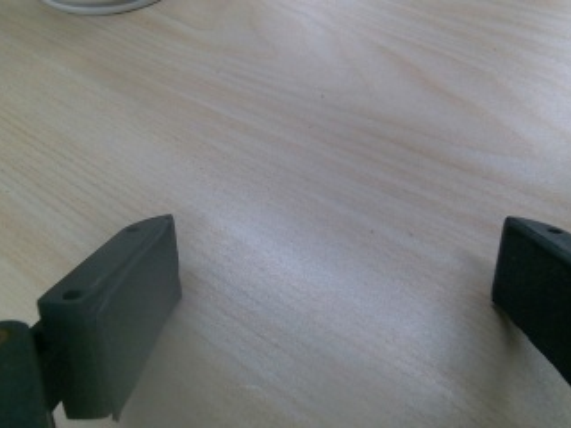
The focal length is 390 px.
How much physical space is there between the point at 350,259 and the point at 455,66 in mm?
87

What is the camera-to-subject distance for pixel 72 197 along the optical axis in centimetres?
12.0

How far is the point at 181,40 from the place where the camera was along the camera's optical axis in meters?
0.152

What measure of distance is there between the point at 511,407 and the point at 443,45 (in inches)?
4.89

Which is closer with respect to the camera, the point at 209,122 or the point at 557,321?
the point at 557,321

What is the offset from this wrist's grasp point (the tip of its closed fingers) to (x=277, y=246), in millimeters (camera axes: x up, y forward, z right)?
(-3, -3, -16)

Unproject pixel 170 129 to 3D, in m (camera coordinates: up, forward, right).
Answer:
(0.028, 0.131, -0.038)

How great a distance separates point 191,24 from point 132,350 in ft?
0.433

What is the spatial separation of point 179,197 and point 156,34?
7.7 centimetres

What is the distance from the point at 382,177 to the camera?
118 mm

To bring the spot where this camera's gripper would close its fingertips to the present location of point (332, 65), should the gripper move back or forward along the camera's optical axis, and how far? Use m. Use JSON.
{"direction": "forward", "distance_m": 0.030}

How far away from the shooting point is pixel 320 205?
0.375ft

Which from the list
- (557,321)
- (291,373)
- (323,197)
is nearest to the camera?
(557,321)

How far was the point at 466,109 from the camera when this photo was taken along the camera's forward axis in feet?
0.425

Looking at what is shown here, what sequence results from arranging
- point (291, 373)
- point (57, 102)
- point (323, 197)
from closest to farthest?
point (291, 373) < point (323, 197) < point (57, 102)

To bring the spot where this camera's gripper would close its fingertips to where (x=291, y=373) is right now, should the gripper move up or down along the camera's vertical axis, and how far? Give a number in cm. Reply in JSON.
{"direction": "down", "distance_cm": 3.2}

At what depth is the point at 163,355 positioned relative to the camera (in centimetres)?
9.7

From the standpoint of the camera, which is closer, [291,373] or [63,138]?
[291,373]

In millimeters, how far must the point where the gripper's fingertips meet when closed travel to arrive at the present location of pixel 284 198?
18

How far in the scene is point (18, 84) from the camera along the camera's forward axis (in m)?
0.144

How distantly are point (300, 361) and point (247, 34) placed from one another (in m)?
0.122

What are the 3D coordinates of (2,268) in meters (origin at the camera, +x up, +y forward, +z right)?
(-0.015, 0.110, -0.078)

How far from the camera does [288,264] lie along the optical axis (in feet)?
0.349

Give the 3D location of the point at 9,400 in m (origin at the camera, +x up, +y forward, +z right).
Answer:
(-0.023, 0.050, -0.035)

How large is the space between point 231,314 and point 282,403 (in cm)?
2.5

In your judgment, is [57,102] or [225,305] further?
[57,102]

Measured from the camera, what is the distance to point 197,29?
6.09 inches
